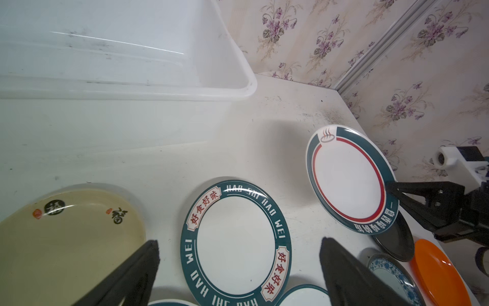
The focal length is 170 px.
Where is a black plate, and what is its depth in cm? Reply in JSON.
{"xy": [394, 240], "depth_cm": 40.4}
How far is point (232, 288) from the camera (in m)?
0.24
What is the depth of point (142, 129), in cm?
23.8
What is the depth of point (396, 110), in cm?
62.4
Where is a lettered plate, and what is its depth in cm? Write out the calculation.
Pixel: (235, 243)
Endpoints: (180, 243), (290, 243)
Apparent span = 290 - 180 = 110 px
True span ≈ 17.8 cm
Distance from the camera = focal length × true span / apparent span = 170 × 17.8 / 110 = 27.5 cm
